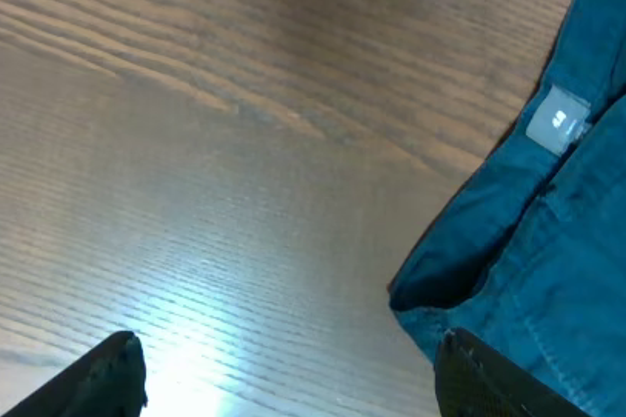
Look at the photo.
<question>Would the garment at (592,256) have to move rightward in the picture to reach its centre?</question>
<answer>No</answer>
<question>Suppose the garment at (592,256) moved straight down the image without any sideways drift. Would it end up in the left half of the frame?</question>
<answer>No</answer>
